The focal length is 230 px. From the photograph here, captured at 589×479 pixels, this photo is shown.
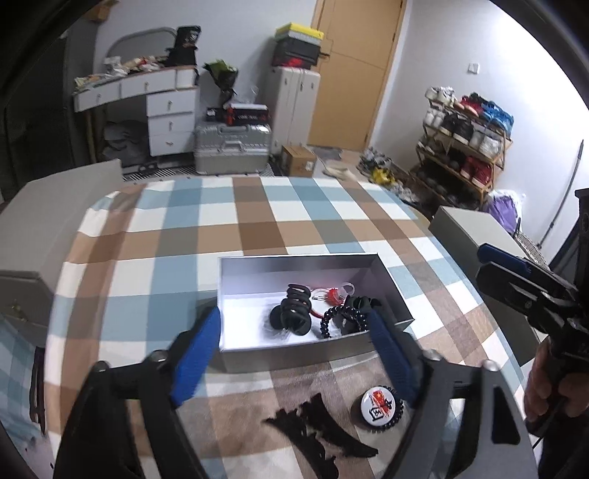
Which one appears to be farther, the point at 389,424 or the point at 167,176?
the point at 167,176

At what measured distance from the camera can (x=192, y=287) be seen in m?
0.25

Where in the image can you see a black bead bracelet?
(333, 321)

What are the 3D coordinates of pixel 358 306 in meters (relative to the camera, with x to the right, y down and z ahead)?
(0.070, 0.060, 0.240)

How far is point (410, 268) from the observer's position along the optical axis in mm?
346

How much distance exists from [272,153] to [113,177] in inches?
51.15

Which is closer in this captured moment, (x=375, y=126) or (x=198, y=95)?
(x=198, y=95)

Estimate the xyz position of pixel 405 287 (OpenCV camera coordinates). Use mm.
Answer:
(167, 54, 313)

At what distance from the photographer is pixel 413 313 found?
0.28 metres

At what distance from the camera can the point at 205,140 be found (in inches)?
44.68

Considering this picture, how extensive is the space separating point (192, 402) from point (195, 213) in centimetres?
28.9

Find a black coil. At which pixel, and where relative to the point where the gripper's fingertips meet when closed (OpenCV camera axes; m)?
[399, 407], offset (0.108, 0.125, 0.044)

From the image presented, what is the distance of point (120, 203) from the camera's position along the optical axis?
12.96 inches

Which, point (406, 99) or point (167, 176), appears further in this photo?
point (406, 99)

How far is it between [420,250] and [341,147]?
211.8 centimetres

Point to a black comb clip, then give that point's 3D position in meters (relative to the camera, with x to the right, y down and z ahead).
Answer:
[317, 439], at (0.020, 0.168, 0.152)

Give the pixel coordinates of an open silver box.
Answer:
[302, 348]

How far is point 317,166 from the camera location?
5.539 ft

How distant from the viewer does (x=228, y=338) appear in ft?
0.70

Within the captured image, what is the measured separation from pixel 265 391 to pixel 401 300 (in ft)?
0.54

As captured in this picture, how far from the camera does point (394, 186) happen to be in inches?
57.01
